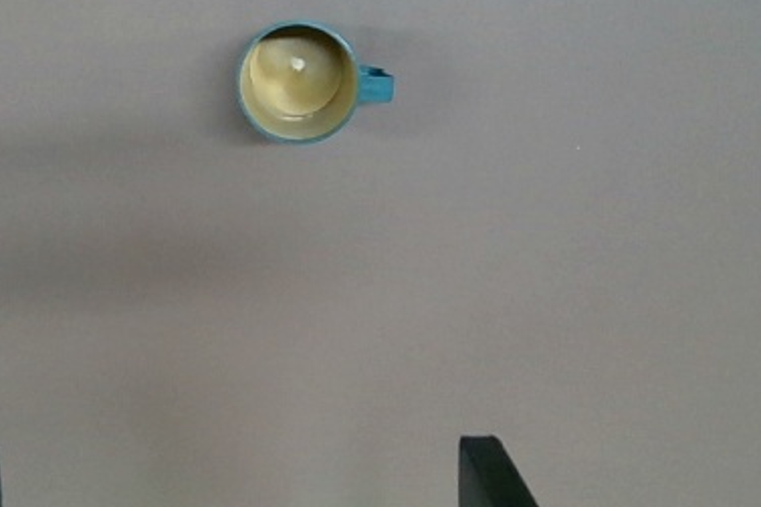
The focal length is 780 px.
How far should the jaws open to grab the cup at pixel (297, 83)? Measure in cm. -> Somewhere near 8.9 cm.
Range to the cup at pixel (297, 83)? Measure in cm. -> Roughly 58.7 cm.
